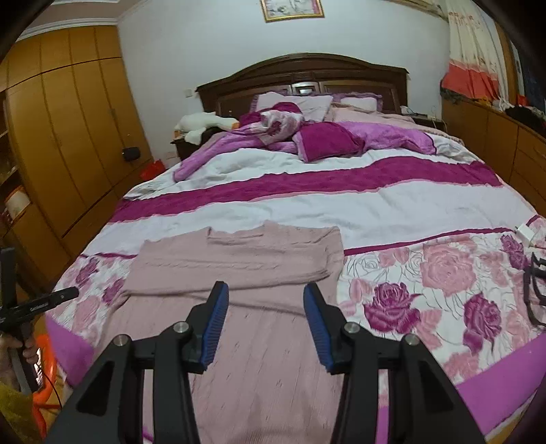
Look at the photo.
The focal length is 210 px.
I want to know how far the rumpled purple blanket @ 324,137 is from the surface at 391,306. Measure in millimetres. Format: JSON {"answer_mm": 658}
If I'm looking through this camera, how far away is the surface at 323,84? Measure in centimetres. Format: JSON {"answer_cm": 147.8}
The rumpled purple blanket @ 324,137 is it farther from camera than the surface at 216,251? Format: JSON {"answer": true}
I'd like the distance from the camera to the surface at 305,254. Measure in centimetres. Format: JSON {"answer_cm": 37.4}
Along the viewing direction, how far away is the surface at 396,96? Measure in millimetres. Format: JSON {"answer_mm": 1341}
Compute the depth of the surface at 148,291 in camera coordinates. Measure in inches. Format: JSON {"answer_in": 14.2}
